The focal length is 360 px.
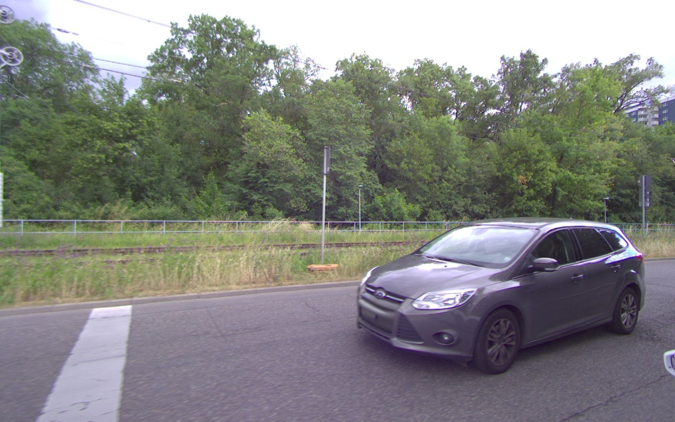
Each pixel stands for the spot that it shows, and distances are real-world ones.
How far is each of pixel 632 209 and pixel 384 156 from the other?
33.4 m

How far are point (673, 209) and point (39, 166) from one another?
266 feet

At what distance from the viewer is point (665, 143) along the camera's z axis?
168 feet

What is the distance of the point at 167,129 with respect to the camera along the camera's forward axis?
38262 millimetres

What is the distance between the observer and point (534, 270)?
387cm

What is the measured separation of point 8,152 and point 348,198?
82.0 feet

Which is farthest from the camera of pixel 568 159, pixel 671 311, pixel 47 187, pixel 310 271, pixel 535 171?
pixel 568 159

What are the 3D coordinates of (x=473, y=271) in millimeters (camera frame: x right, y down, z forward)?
(1392, 599, 3638)

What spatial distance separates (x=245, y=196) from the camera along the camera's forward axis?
29.9 meters

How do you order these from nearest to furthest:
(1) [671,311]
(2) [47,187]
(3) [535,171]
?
(1) [671,311]
(2) [47,187]
(3) [535,171]

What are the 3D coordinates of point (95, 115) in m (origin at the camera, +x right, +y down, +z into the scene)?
(-17.61, -6.70, 25.84)

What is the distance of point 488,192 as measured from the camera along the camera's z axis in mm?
41670

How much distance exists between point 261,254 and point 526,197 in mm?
37705

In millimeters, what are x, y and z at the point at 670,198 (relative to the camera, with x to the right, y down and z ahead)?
(46827, -1743, 50224)

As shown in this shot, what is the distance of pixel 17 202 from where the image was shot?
22.6 meters

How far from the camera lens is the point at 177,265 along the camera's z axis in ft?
23.2

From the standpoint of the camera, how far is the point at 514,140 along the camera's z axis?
1414 inches

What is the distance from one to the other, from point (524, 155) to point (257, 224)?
1050 inches

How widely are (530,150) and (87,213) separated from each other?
37131 mm

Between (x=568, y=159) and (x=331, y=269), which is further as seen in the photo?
(x=568, y=159)

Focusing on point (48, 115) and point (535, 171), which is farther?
point (535, 171)

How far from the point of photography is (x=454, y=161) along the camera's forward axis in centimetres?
3720

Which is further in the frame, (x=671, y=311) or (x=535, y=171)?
(x=535, y=171)
